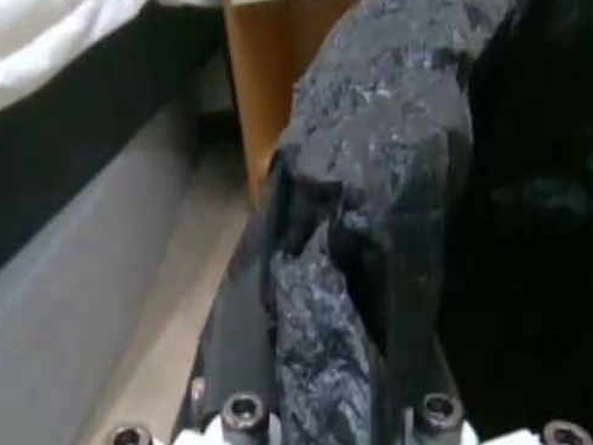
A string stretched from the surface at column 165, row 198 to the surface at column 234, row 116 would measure 0.395 m.
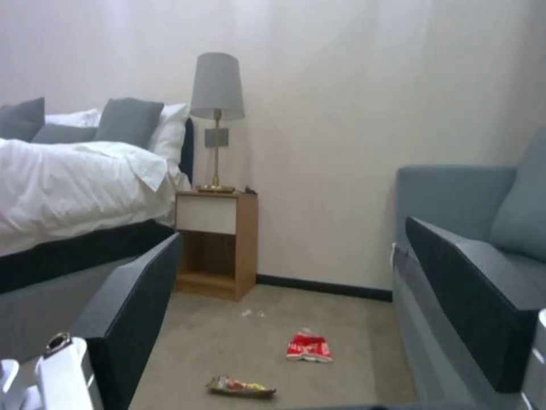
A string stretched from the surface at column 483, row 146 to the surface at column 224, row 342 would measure 1.486 m.
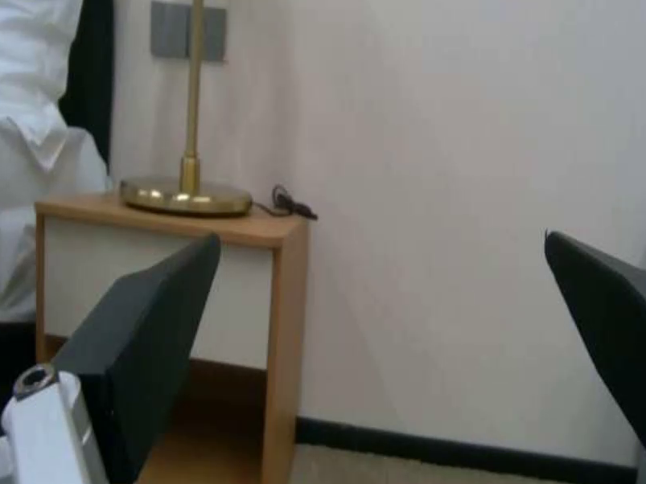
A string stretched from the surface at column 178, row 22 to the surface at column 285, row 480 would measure 0.798 m.
